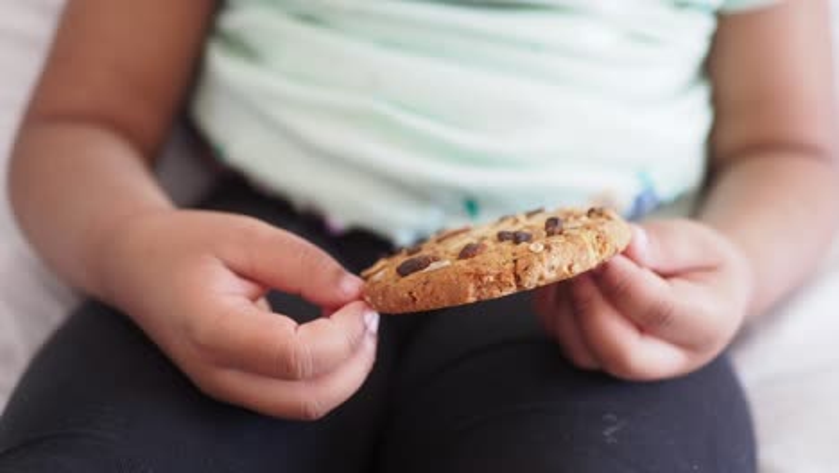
From the look of it, pixel (77, 346) is 49.2 cm from the camera.
The direct distance between pixel (352, 221) and pixel (77, 346) works out to 11.2 cm.
From the camera's viewpoint, the closer of pixel (352, 221) and the cookie seen at (495, 258) is the cookie seen at (495, 258).
